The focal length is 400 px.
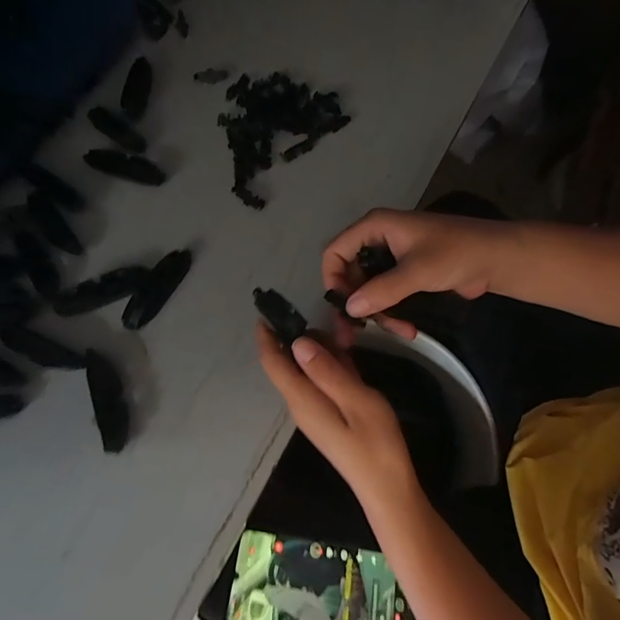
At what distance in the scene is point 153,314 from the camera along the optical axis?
0.33m

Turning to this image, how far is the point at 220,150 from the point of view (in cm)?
40.4

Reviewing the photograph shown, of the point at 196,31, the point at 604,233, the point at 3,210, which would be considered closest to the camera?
the point at 604,233

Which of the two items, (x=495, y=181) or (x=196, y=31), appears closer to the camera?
(x=196, y=31)

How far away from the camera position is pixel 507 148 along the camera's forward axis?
40.19 inches

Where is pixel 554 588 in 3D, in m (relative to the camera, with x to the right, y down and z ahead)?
(0.199, 0.227, 0.326)

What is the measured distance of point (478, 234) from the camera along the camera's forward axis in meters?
0.24

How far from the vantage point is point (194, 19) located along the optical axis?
19.15 inches

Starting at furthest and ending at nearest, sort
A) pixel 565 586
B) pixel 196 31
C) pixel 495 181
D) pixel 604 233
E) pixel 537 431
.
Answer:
1. pixel 495 181
2. pixel 196 31
3. pixel 537 431
4. pixel 565 586
5. pixel 604 233

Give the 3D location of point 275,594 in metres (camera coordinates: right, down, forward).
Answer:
(-0.029, 0.244, 0.343)

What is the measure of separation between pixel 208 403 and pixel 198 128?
0.28m

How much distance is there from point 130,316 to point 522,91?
0.98 meters

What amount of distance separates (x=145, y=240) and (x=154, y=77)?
214 millimetres

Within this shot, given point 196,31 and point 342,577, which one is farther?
point 196,31

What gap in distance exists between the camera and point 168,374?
0.32 meters

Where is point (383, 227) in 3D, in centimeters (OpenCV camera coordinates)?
(4.7, -5.2, 25.4)

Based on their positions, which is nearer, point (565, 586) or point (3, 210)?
point (565, 586)

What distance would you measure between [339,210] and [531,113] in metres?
0.84

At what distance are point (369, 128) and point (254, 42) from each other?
0.20 m

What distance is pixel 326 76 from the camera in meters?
0.43

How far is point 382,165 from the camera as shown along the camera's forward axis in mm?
395

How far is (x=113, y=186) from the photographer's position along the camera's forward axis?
38.3cm

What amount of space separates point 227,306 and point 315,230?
103mm
